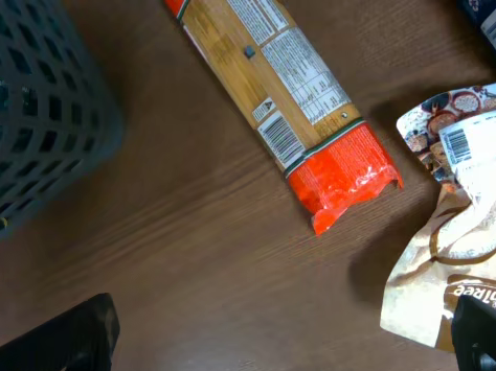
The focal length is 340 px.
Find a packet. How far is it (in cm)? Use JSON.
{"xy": [301, 114], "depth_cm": 28.4}
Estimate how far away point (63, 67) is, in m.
0.29
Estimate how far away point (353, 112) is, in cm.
28.1
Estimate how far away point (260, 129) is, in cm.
30.0
